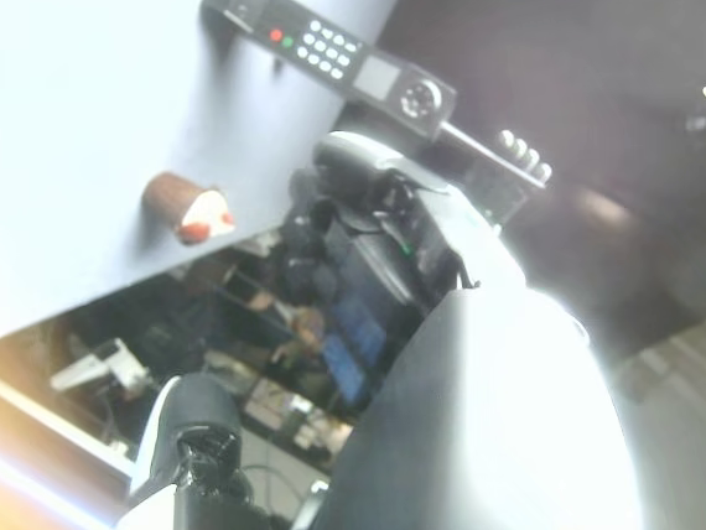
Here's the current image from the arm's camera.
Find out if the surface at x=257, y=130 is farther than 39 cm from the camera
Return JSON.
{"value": true}
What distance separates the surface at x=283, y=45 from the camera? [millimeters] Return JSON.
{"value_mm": 341}
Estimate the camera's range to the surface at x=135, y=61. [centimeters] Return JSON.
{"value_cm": 31.7}
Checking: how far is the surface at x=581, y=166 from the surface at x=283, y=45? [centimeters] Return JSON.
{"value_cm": 67.1}
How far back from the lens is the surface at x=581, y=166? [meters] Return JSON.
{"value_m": 0.786}
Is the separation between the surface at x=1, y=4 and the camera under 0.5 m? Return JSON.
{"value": true}
